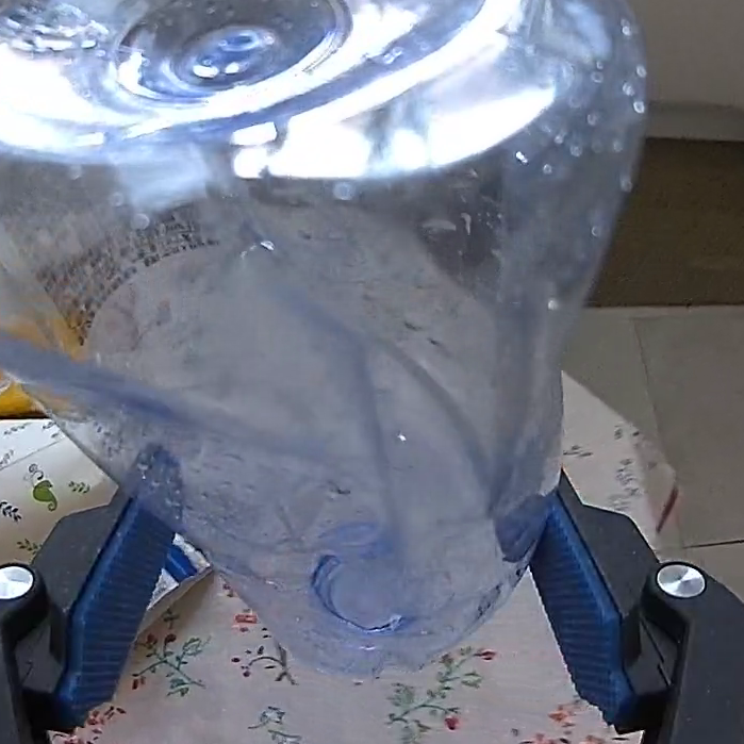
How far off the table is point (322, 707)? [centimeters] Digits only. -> 0.0
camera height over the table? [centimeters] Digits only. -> 28.1
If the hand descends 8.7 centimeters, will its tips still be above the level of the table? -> Yes.
